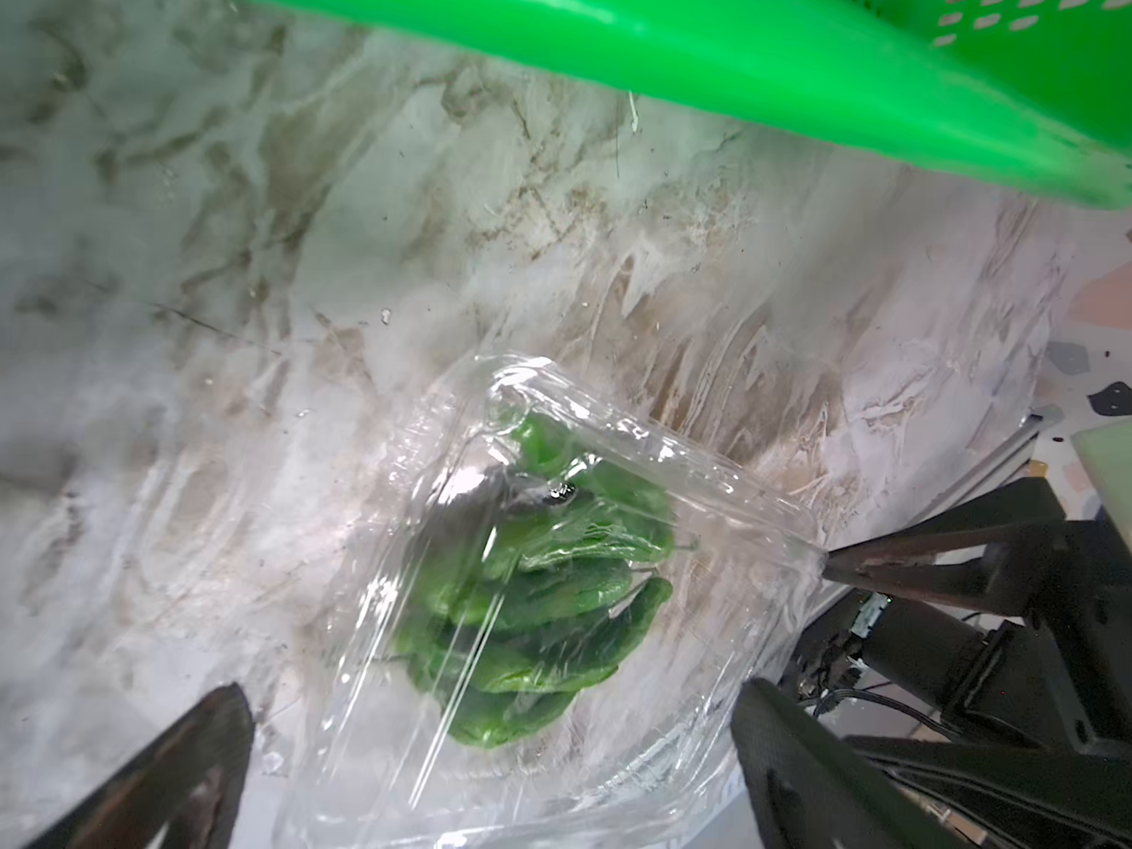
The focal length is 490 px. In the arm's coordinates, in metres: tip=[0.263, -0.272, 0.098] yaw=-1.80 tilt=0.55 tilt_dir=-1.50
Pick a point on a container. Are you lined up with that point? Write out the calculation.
Container: at (587, 578)
Spot straight below the gripper: (369, 518)
Offset right in the picture ≈ 0.083 m
Offset up in the picture ≈ -0.040 m
Picture right, in the arm's axes = (cos(yaw), sin(yaw)) = (cos(-1.80), sin(-1.80)) = (-0.227, -0.974)
Picture up, in the arm's axes = (-sin(yaw), cos(yaw)) = (0.974, -0.227)
Move = offset right × picture right + offset up × picture up = 0.083 × (-0.227, -0.974) + (-0.040) × (0.974, -0.227) = (-0.058, -0.072) m
New position = tip + move = (0.263, -0.272) + (-0.058, -0.072) = (0.205, -0.344) m
Length of the move = √((-0.058)² + (-0.072)²) = 0.092 m
Lined up (within 0.02 m)? 0.092 ≥ 0.02, so no
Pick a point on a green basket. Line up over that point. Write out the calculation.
Green basket: at (1058, 72)
Spot straight below the gripper: (369, 518)
Offset right in the picture ≈ 0.245 m
Offset up in the picture ≈ 0.137 m
Picture right, in the arm's axes = (cos(yaw), sin(yaw)) = (cos(-1.80), sin(-1.80)) = (-0.227, -0.974)
Picture up, in the arm's axes = (-sin(yaw), cos(yaw)) = (0.974, -0.227)
Move = offset right × picture right + offset up × picture up = 0.245 × (-0.227, -0.974) + 0.137 × (0.974, -0.227) = (0.078, -0.270) m
New position = tip + move = (0.263, -0.272) + (0.078, -0.270) = (0.341, -0.542) m
Length of the move = √(0.078² + (-0.270)²) = 0.281 m
Lined up before the move (within 0.02 m)? 0.281 ≥ 0.02, so no
